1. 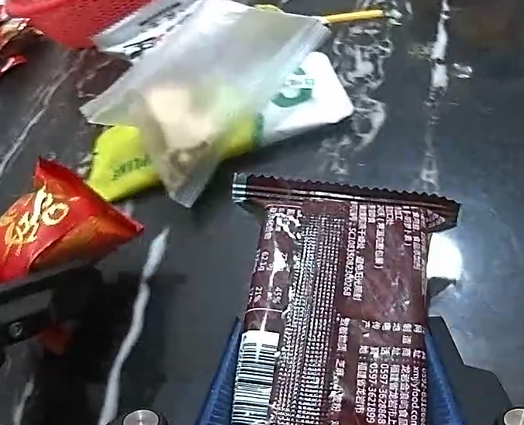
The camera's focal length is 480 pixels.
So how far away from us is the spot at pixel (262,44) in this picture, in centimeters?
18.0 cm.
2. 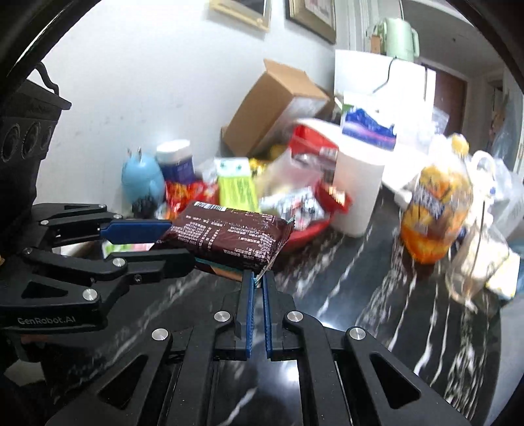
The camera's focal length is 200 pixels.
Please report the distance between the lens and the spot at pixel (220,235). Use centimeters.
12.4 cm.
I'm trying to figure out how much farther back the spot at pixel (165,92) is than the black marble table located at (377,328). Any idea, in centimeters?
15.5 cm.
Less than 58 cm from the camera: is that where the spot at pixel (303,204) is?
Yes.
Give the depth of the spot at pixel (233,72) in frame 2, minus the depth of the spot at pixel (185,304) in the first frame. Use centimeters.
26.7 cm.
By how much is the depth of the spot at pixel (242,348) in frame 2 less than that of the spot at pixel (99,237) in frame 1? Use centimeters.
9.6 cm.
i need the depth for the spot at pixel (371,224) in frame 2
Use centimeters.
32.4 cm.
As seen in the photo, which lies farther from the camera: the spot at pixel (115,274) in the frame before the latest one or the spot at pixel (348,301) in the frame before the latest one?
The spot at pixel (115,274) in the frame before the latest one.
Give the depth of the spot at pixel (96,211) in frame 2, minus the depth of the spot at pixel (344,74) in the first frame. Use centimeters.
-10.4 cm.
